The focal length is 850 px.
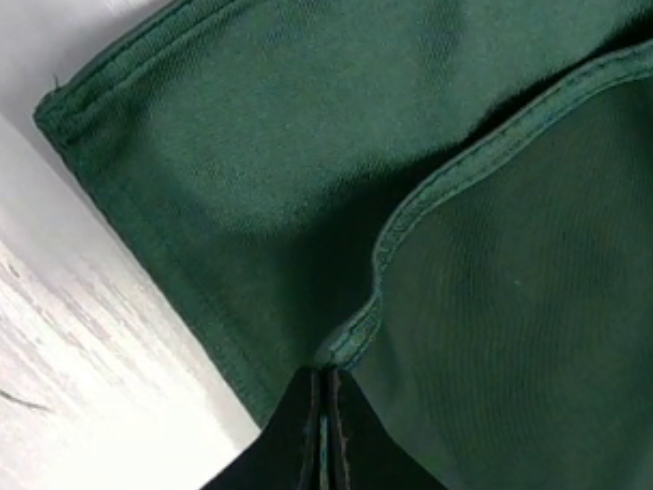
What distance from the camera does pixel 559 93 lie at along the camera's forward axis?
0.569ft

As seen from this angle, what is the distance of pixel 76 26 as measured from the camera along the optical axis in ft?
0.472

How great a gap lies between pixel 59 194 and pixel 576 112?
105 mm

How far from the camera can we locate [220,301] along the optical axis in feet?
0.565

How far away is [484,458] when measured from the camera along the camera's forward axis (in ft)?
0.695

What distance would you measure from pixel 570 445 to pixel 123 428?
11.5 centimetres

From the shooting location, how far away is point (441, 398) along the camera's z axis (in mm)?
199

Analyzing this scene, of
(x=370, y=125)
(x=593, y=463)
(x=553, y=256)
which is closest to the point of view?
(x=370, y=125)

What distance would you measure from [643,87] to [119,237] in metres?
0.113

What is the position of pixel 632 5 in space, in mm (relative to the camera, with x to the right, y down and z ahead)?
(62, -48, 172)

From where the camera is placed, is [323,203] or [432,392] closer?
[323,203]

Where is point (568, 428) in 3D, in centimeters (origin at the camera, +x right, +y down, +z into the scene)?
(6.3, 4.8, 21.5)

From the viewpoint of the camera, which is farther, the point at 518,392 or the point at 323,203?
the point at 518,392

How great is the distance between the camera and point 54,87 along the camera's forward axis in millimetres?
147

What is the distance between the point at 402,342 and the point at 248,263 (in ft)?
0.137

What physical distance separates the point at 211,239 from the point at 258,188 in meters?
0.014

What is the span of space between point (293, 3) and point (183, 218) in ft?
0.146

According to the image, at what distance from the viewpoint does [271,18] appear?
0.153m

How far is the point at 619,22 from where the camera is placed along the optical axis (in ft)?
0.566

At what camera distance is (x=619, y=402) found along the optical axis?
21.6 cm

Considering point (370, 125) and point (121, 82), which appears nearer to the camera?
point (121, 82)

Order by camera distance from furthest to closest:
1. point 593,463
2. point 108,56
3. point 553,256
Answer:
point 593,463, point 553,256, point 108,56

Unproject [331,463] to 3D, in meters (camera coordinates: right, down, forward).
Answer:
(0.001, 0.027, 0.104)
